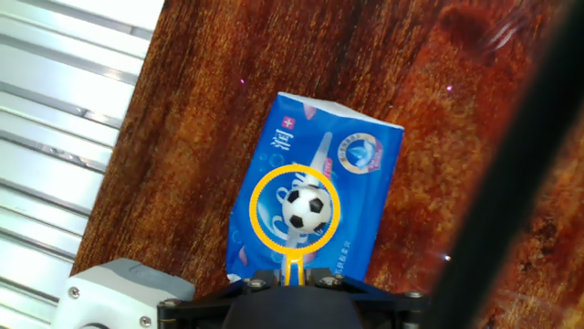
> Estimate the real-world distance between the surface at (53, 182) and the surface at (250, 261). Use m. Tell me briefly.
Roughly 0.193 meters.
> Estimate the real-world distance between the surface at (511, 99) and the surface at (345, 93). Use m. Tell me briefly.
Roughly 0.130 meters.
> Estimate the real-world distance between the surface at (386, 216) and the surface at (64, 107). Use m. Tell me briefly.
Roughly 0.288 meters.
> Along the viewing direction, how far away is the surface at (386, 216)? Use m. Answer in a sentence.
It's roughly 0.332 meters from the lens.
